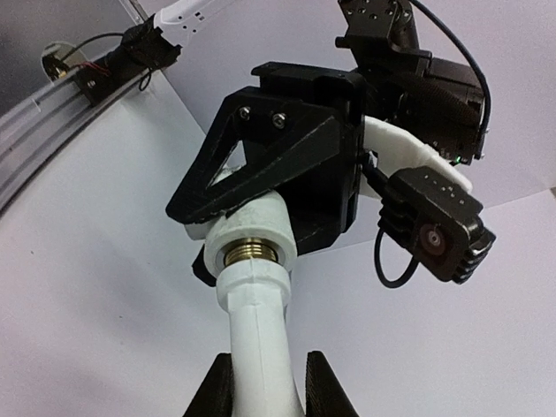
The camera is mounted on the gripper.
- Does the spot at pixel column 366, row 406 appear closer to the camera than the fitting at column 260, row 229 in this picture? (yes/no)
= No
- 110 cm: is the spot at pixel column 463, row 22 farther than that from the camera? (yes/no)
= No
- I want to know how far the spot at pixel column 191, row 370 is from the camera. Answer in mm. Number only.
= 485
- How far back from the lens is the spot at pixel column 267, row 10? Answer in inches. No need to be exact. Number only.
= 22
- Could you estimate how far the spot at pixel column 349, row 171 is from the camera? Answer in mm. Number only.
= 155
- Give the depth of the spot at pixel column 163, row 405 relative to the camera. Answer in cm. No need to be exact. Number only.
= 40
